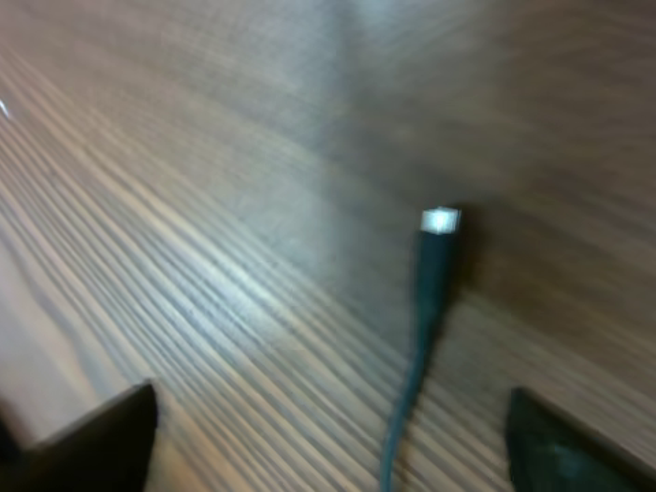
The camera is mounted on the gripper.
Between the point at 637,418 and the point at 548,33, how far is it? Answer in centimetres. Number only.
9.9

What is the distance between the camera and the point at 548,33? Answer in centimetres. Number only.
11.1

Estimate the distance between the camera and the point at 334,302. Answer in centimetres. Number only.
15.2

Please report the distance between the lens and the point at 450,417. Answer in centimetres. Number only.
13.4

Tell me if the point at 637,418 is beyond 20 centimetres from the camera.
Nope

